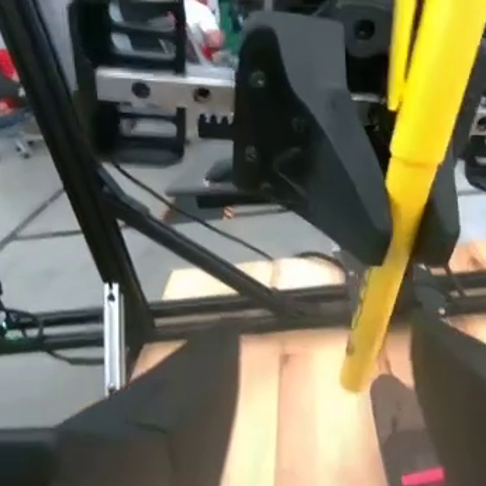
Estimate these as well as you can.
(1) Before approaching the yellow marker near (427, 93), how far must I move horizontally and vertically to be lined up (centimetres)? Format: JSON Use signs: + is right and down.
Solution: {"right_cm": 1.8, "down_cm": -5.4}
